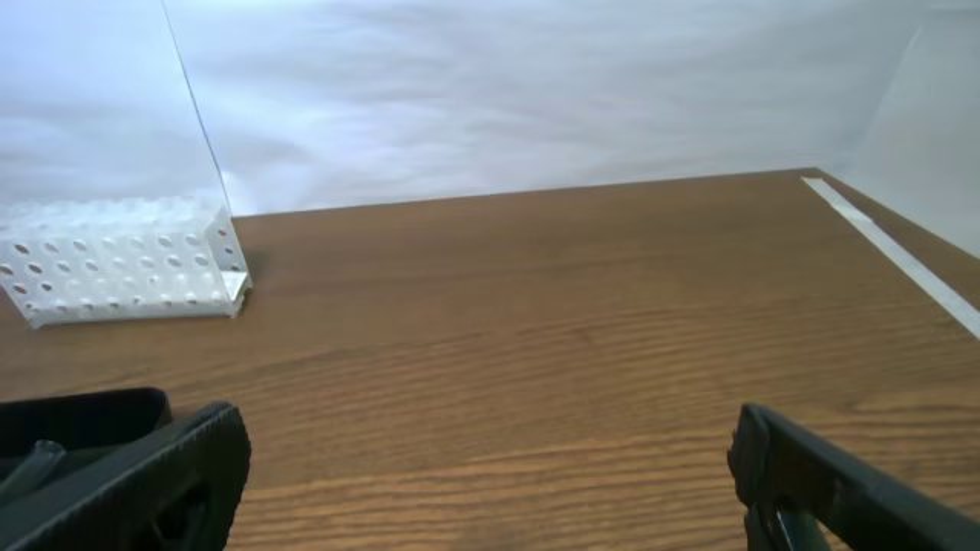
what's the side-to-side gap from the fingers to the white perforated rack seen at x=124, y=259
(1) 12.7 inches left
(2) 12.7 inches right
1
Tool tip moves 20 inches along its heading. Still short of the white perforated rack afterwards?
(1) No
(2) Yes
1
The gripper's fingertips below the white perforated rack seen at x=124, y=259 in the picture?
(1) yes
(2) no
1
